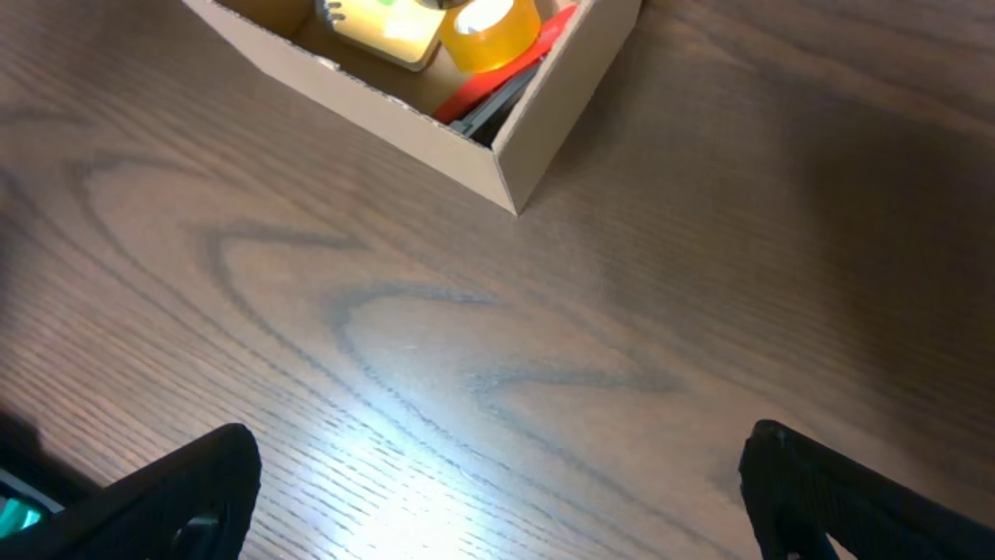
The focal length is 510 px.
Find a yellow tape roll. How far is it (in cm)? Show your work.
Pixel: (492, 25)
Opposite edges: (440, 36), (537, 36)
Span in pixels = 537 - 440 = 97 px
Actual span ≈ 5.2 cm
Distance from the camera = focal length * actual span / span in pixels = 510 * 5.2 / 97 = 27.3 cm
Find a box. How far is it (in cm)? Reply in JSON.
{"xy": [308, 69], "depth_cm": 22.3}
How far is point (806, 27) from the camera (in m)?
0.28
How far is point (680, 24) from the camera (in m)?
0.29
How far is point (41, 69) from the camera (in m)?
0.34
